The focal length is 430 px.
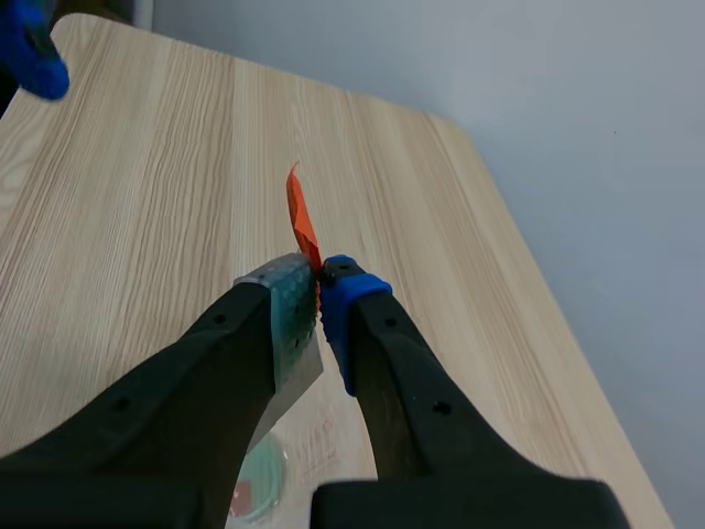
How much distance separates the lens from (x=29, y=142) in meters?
0.380

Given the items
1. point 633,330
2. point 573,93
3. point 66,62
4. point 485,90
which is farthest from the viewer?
point 633,330

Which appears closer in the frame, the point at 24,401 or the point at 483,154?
the point at 24,401

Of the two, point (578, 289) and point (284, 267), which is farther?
point (578, 289)

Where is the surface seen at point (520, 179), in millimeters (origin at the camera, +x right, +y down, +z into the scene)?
(279, -143, 743)

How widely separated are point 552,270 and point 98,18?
809 millimetres

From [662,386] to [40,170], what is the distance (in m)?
1.050

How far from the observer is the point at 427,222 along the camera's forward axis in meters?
0.529

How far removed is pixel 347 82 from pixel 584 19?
1.247 ft

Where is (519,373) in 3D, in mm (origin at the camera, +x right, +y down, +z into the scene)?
(160, 111, 430)

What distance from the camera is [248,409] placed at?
0.095m

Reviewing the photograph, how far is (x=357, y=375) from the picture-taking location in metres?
0.103

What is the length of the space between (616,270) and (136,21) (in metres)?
0.968

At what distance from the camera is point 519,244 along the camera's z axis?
576 mm

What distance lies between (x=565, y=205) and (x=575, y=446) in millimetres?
457

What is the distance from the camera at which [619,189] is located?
2.242 feet

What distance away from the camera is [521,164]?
72.9cm

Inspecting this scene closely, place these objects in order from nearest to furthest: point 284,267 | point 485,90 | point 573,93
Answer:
1. point 284,267
2. point 573,93
3. point 485,90

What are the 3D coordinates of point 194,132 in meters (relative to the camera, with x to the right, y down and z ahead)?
(-0.181, -0.142, 0.471)

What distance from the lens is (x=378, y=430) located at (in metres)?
0.084

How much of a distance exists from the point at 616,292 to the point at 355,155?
0.557 m

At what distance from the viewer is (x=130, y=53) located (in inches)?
20.21

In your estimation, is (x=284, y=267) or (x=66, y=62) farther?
(x=66, y=62)
